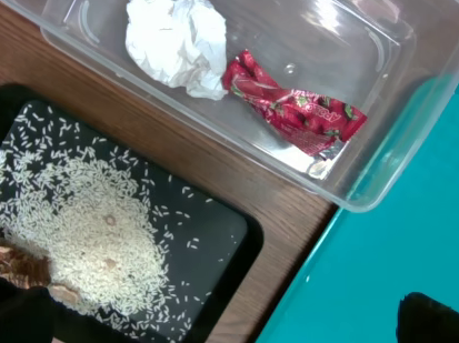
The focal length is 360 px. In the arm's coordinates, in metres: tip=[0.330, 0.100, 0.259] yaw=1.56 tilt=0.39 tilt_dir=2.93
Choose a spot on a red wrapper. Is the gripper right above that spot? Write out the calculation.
Red wrapper: pixel (313, 119)
Where the gripper would land: (205, 193)
Error right in the image: about 0.091 m
Error up in the image: about 0.070 m
Image right, in the arm's axes = (cos(yaw), sin(yaw)) = (cos(1.56), sin(1.56)) = (0.011, 1.000)
Image up, in the arm's axes = (-sin(yaw), cos(yaw)) = (-1.000, 0.011)
Move = error right * image right + error up * image up = 0.091 * (0.011, 1.000) + 0.070 * (-1.000, 0.011) = (-0.069, 0.092) m
Target = tip + move = (0.330, 0.100) + (-0.069, 0.092) = (0.261, 0.192) m
Length of the move = sqrt((-0.069)^2 + 0.092^2) = 0.115 m
Lined up (within 0.02 m)? 0.115 >= 0.02, so no
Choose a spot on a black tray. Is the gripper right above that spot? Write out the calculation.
Black tray: pixel (212, 266)
Where the gripper would land: (205, 193)
Error right in the image: about 0.008 m
Error up in the image: about -0.075 m
Image right, in the arm's axes = (cos(yaw), sin(yaw)) = (cos(1.56), sin(1.56)) = (0.011, 1.000)
Image up, in the arm's axes = (-sin(yaw), cos(yaw)) = (-1.000, 0.011)
Move = error right * image right + error up * image up = 0.008 * (0.011, 1.000) + (-0.075) * (-1.000, 0.011) = (0.075, 0.007) m
Target = tip + move = (0.330, 0.100) + (0.075, 0.007) = (0.405, 0.107) m
Length of the move = sqrt(0.075^2 + 0.007^2) = 0.075 m
Lined up (within 0.02 m)? 0.075 >= 0.02, so no
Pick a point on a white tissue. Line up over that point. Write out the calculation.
White tissue: pixel (176, 34)
Where the gripper would land: (205, 193)
Error right in the image: about -0.027 m
Error up in the image: about 0.140 m
Image right, in the arm's axes = (cos(yaw), sin(yaw)) = (cos(1.56), sin(1.56)) = (0.011, 1.000)
Image up, in the arm's axes = (-sin(yaw), cos(yaw)) = (-1.000, 0.011)
Move = error right * image right + error up * image up = -0.027 * (0.011, 1.000) + 0.140 * (-1.000, 0.011) = (-0.140, -0.025) m
Target = tip + move = (0.330, 0.100) + (-0.140, -0.025) = (0.190, 0.075) m
Length of the move = sqrt((-0.140)^2 + (-0.025)^2) = 0.142 m
Lined up before the move (within 0.02 m)? 0.142 >= 0.02, so no
